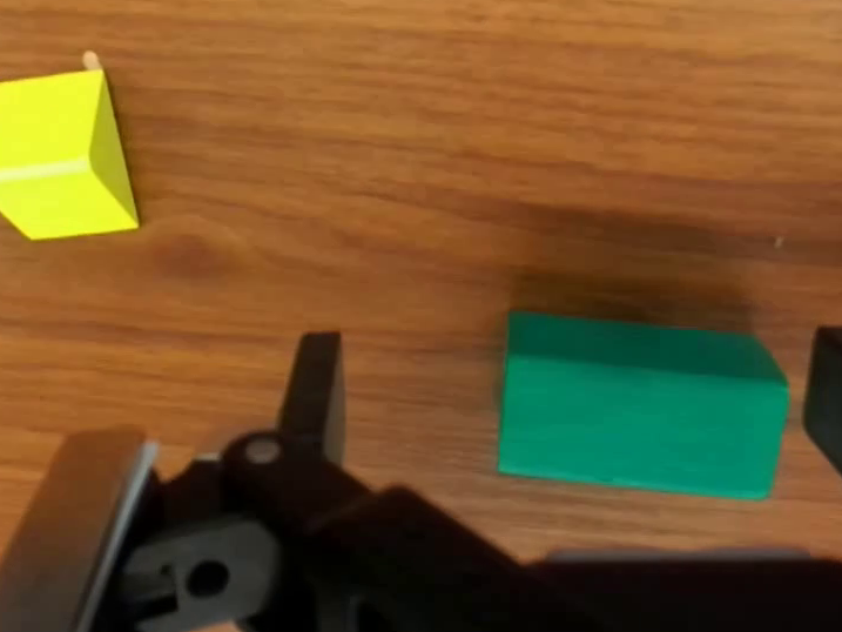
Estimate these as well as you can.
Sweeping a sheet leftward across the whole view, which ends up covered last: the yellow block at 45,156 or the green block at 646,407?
the yellow block

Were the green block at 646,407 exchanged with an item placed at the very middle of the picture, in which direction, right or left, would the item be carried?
right

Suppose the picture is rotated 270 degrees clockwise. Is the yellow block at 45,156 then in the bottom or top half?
bottom

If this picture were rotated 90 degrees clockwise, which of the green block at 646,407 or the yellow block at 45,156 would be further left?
the green block

